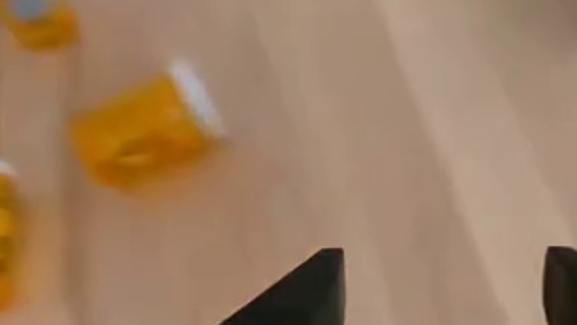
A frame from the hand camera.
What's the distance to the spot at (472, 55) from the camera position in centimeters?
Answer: Roughly 33.9 cm.
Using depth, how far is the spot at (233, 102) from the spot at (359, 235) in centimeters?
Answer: Roughly 11.2 cm.
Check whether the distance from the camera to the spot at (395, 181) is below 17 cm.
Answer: No.
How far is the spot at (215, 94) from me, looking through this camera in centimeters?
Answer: Roughly 36.0 cm.
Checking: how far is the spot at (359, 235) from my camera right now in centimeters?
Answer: Roughly 29.7 cm.
